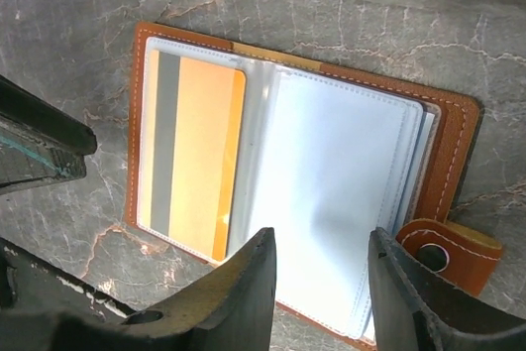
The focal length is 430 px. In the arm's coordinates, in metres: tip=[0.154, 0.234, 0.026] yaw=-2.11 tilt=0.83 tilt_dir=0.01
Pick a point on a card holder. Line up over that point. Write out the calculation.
Card holder: pixel (455, 138)
Spot straight below the gripper: (340, 226)
Offset right in the picture ≈ 0.040 m
Offset up in the picture ≈ 0.034 m
Picture right, in the arm's axes = (cos(yaw), sin(yaw)) = (cos(-2.11), sin(-2.11)) = (-0.513, -0.858)
Picture up, in the arm's axes = (-sin(yaw), cos(yaw)) = (0.858, -0.513)
Move = offset right · picture right + offset up · picture up = 0.040 · (-0.513, -0.858) + 0.034 · (0.858, -0.513) = (0.009, -0.052) m
Target = tip + move = (0.154, 0.234) + (0.009, -0.052) = (0.163, 0.182) m
Length of the move = √(0.009² + (-0.052)²) = 0.053 m
Already lined up (within 0.02 m)? 0.053 ≥ 0.02, so no
